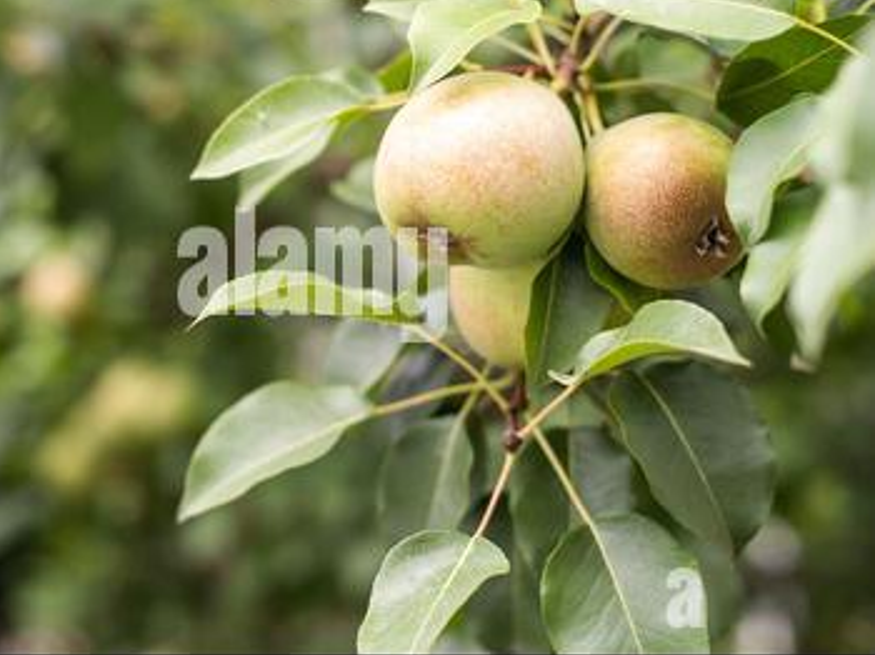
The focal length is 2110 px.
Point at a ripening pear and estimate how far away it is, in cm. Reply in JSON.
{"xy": [483, 168], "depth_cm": 62.0}
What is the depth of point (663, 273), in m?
0.642
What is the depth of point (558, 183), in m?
0.628
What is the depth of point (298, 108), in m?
0.689
